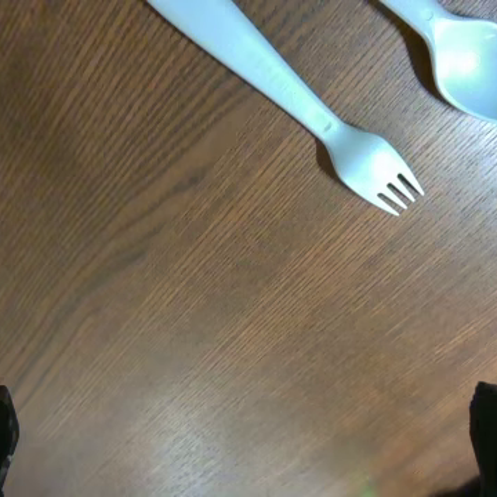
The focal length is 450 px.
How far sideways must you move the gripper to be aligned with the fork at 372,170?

63mm right

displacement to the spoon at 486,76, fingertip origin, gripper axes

106mm right / 59mm up / 129mm forward

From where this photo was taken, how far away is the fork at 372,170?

203mm

